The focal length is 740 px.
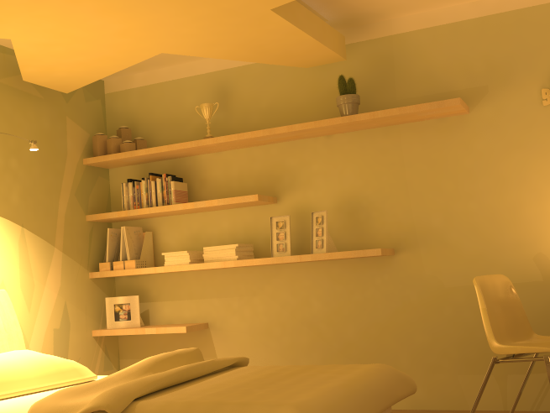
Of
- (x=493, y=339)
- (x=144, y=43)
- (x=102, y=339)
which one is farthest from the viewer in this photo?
(x=102, y=339)

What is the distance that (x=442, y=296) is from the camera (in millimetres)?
4457

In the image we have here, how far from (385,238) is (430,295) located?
0.43m

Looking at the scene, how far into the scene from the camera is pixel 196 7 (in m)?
3.54

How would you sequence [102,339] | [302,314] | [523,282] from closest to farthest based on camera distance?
1. [523,282]
2. [302,314]
3. [102,339]

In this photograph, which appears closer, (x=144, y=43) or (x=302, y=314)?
(x=144, y=43)

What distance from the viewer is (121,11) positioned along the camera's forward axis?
3518 millimetres

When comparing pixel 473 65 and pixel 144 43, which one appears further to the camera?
pixel 473 65

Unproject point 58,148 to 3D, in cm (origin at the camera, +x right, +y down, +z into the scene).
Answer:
(-146, -39, 498)

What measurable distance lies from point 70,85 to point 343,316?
2256 millimetres

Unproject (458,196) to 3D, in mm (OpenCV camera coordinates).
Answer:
(1085, -57, 4451)

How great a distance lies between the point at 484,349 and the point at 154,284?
2.29 m

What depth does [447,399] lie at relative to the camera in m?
4.41

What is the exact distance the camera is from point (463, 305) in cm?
440

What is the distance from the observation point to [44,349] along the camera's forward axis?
4.64 meters

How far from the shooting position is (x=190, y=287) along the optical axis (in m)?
5.15

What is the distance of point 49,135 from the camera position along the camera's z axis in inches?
193

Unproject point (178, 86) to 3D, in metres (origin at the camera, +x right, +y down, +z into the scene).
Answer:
(-0.69, -0.85, 5.28)

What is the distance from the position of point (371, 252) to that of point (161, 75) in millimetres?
2082

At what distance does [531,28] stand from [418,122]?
2.70 feet

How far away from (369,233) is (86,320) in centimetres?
201

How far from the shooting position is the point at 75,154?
5.13 meters

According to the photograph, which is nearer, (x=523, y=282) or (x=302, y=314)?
(x=523, y=282)
